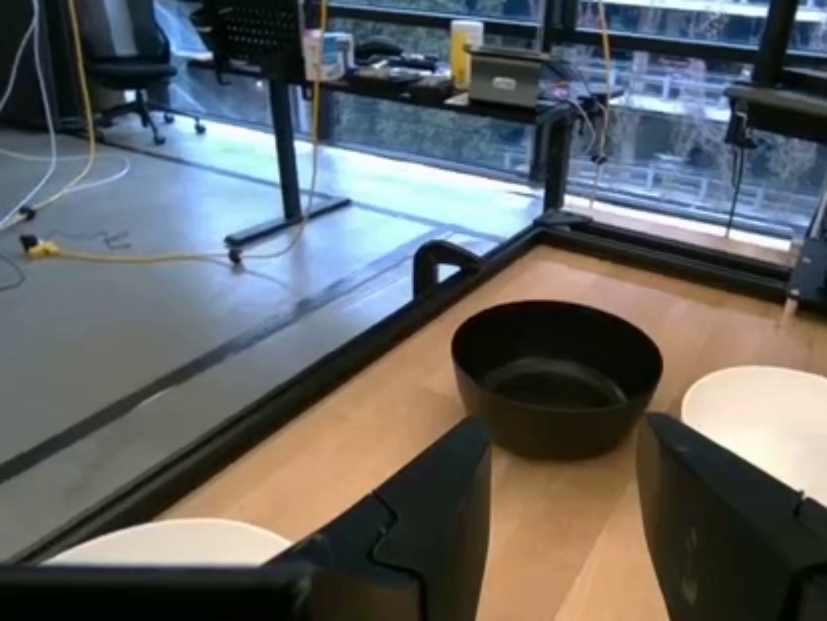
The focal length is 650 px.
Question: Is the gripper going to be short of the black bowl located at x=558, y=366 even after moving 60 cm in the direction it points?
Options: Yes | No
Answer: No

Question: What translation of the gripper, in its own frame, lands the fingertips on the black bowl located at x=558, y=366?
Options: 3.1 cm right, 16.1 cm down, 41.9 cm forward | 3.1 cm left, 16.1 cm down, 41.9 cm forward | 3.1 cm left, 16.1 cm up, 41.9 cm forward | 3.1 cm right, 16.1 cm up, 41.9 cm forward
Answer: 3.1 cm right, 16.1 cm down, 41.9 cm forward

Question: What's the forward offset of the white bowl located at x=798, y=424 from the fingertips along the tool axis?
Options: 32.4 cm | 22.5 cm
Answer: 32.4 cm

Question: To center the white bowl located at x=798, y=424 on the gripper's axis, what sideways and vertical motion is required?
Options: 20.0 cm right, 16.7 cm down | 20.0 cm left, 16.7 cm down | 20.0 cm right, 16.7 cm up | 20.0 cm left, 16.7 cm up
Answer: 20.0 cm right, 16.7 cm down

